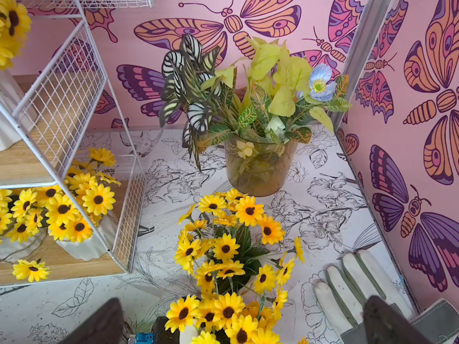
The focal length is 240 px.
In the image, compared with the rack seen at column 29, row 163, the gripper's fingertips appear lower.
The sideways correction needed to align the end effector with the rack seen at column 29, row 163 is 22 centimeters left.
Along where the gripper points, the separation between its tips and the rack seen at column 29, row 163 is 16 centimeters.
